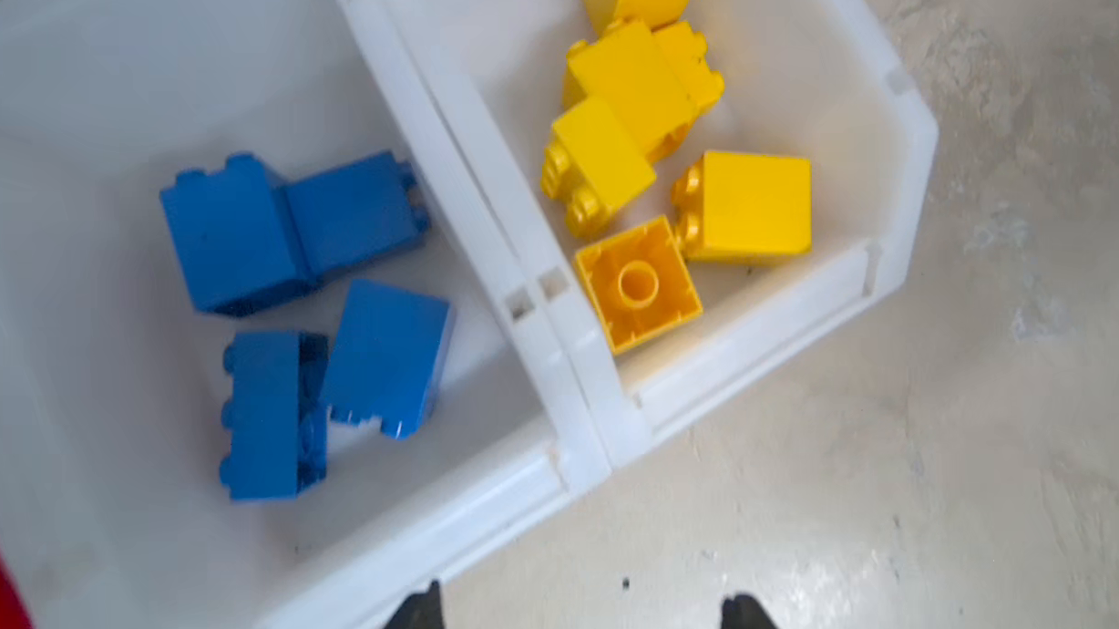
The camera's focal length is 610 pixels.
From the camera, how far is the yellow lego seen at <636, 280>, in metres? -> approx. 0.198 metres
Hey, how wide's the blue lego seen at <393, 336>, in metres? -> approx. 0.033 metres
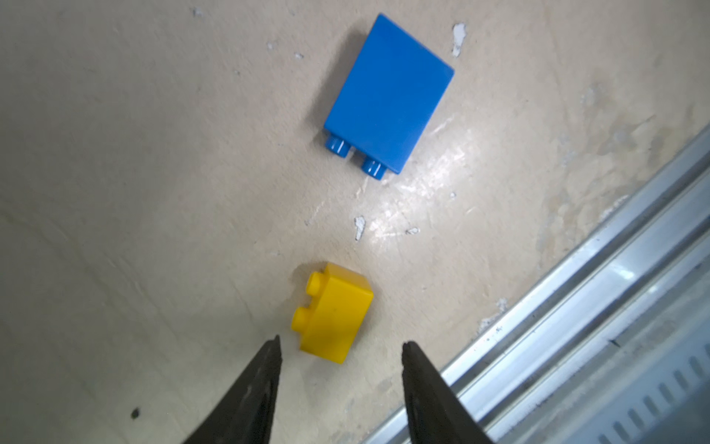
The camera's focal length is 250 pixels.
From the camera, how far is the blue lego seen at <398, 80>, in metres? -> approx. 0.084 metres
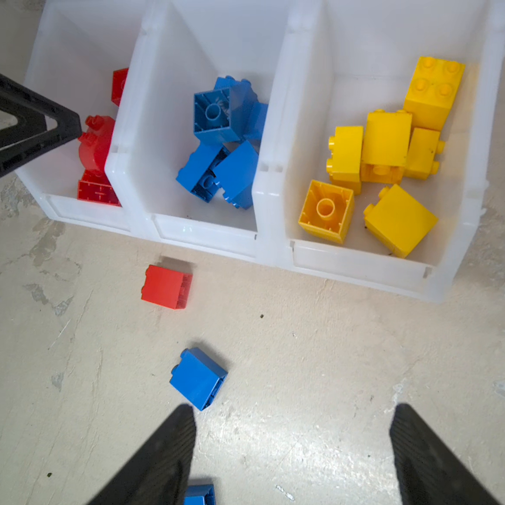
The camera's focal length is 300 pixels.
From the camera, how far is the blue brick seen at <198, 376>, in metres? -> approx. 0.251 metres
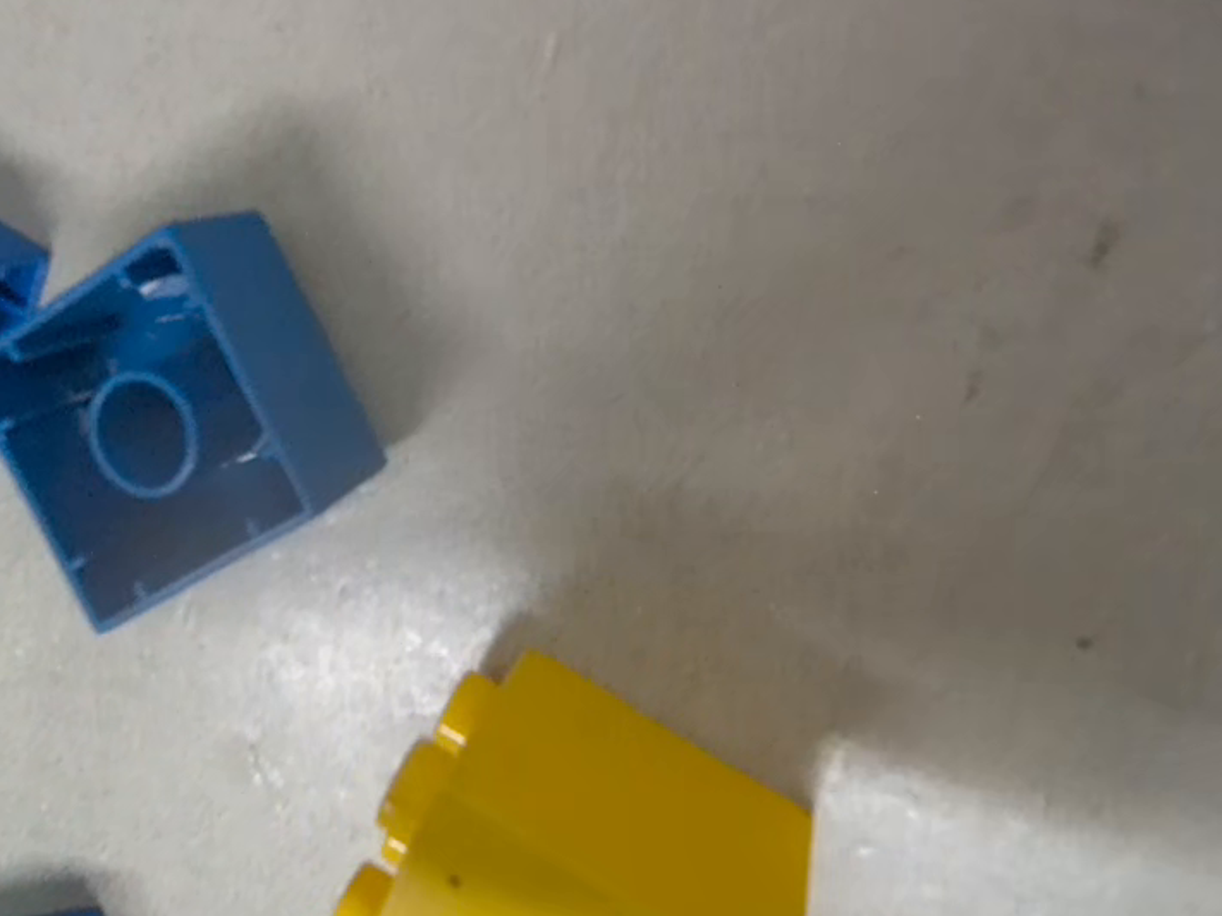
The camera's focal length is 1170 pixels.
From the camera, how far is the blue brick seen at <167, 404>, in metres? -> approx. 0.129 metres
